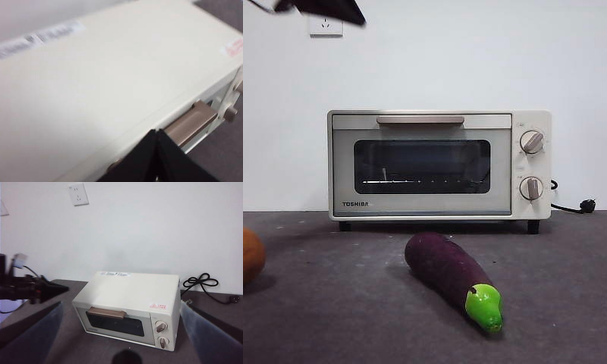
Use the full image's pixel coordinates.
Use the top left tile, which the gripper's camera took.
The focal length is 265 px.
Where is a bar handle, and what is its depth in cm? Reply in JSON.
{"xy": [190, 126], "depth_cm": 28.6}
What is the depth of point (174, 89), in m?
0.302
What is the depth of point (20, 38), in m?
0.330
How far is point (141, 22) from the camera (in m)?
0.389
